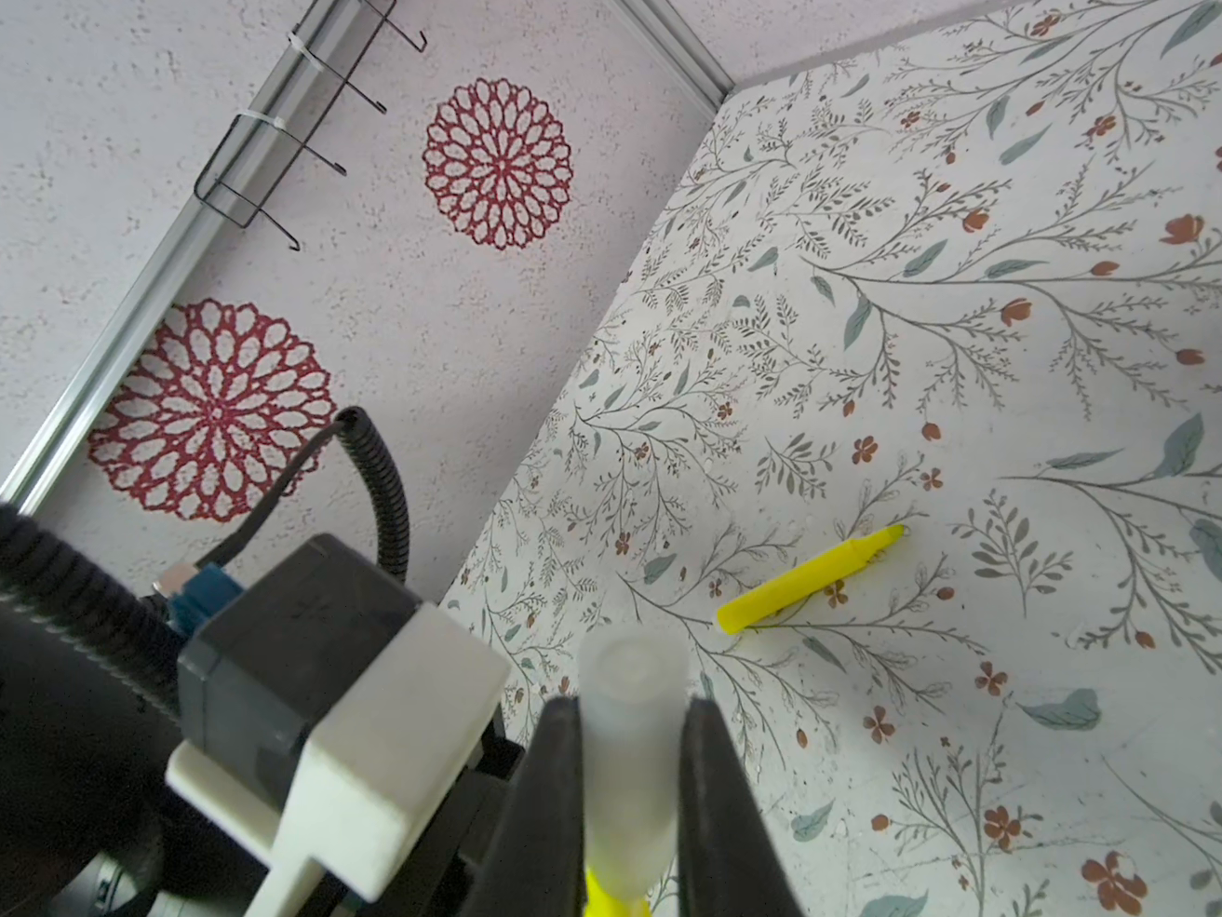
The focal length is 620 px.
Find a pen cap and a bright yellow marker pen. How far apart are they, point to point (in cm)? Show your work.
Pen cap: pixel (636, 660), depth: about 8.8 cm
Bright yellow marker pen: pixel (847, 555), depth: about 33.3 cm
Offset across the image: about 12.4 cm
Depth offset = 33.3 - 8.8 = 24.5 cm
Straight-line distance = sqrt(offset across the image^2 + depth offset^2) = sqrt(12.4^2 + 24.5^2) = 27.5 cm
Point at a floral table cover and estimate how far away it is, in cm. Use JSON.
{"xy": [1077, 284], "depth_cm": 32.0}
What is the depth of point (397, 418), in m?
0.70
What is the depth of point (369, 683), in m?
0.10
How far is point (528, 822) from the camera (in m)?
0.07
